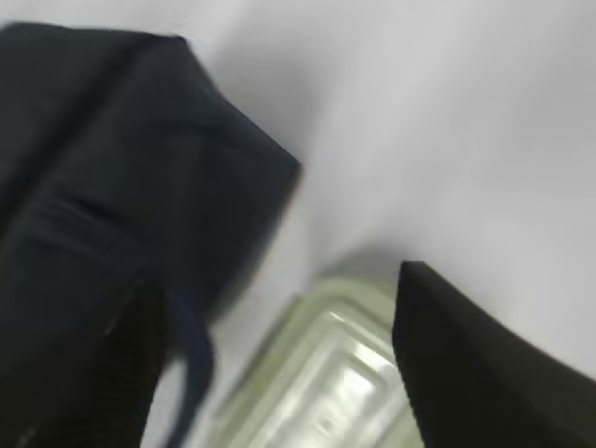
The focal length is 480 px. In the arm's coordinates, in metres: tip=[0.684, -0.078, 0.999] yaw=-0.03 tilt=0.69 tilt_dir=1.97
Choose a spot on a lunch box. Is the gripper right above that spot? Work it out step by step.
Lunch box: at (331, 379)
Where the gripper would land: (365, 289)
Error right in the picture ≈ -0.019 m
Error up in the picture ≈ -0.047 m
Picture right, in the arm's axes = (cos(yaw), sin(yaw)) = (cos(-0.03), sin(-0.03)) = (1.000, -0.030)
Picture up, in the arm's axes = (-sin(yaw), cos(yaw)) = (0.030, 1.000)
Move = error right × picture right + error up × picture up = -0.019 × (1.000, -0.030) + (-0.047) × (0.030, 1.000) = (-0.020, -0.046) m
New position = tip + move = (0.684, -0.078) + (-0.020, -0.046) = (0.664, -0.124) m
Length of the move = √((-0.020)² + (-0.046)²) = 0.050 m
Lined up (within 0.02 m)? 0.050 ≥ 0.02, so no
